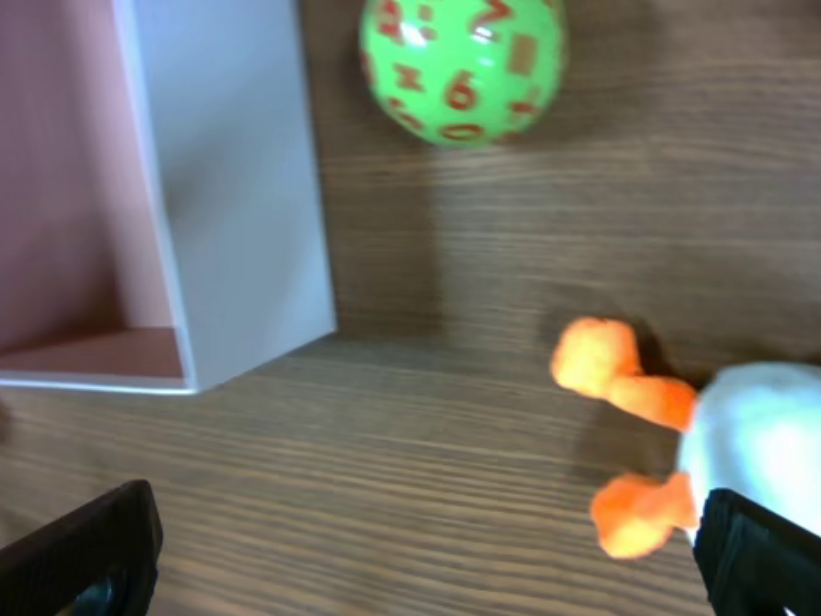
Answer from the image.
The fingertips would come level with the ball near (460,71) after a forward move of 10.0 cm.
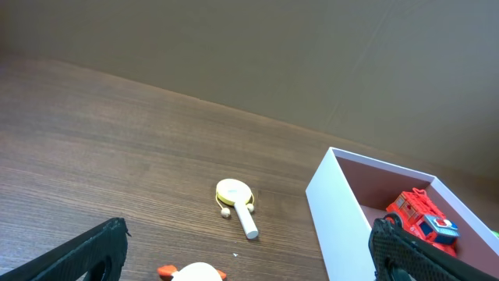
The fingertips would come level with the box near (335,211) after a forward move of 16.7 cm.
